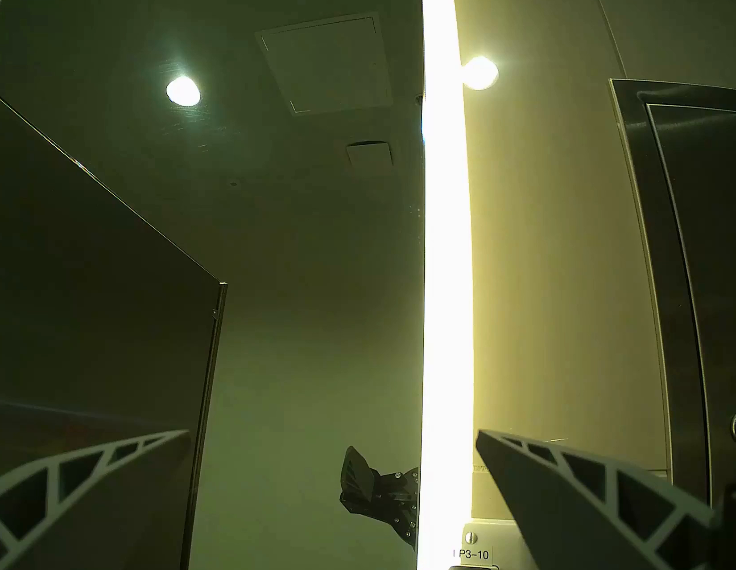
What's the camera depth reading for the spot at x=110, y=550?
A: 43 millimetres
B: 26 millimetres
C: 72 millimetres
C
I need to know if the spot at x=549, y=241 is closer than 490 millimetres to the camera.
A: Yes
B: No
A
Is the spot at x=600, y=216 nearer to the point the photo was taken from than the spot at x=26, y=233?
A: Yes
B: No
A
